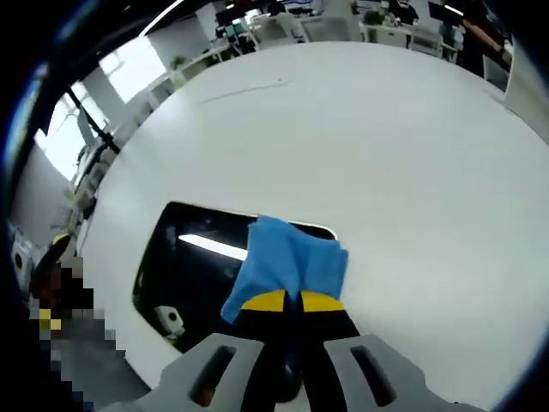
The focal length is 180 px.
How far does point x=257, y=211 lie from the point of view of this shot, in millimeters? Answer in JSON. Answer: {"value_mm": 177}
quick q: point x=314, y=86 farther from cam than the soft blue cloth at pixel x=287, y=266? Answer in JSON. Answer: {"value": true}
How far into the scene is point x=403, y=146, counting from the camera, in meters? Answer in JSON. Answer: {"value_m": 0.175}
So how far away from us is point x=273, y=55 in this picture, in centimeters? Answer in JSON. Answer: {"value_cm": 54.2}
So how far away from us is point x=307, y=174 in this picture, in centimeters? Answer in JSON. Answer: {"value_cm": 18.5}
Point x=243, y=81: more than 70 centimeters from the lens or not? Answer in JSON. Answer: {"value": false}
